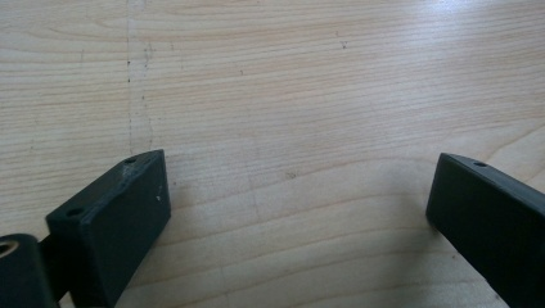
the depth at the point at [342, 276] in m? 0.088 m
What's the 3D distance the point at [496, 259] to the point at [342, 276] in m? 0.041 m
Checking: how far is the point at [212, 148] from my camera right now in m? 0.107 m
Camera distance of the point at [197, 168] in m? 0.104 m
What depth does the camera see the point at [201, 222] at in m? 0.096 m
